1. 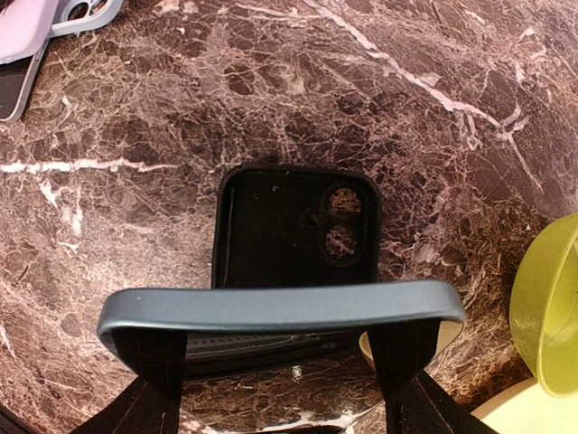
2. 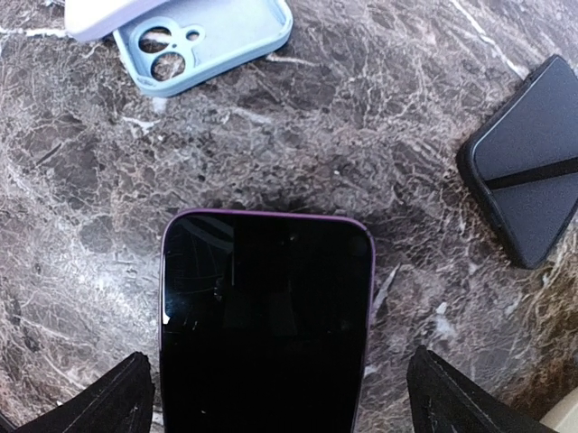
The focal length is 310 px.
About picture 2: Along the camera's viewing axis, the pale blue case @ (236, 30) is 122 mm out.
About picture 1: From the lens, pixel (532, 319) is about 112 mm away.
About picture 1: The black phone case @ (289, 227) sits 149 mm from the camera.
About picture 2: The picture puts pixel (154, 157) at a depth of 119 mm.
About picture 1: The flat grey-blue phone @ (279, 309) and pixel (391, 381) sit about 60 mm from each other.
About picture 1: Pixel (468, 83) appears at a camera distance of 146 mm.
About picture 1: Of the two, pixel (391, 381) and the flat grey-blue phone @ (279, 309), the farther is pixel (391, 381).
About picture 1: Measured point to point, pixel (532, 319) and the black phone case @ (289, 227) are 134 mm apart.
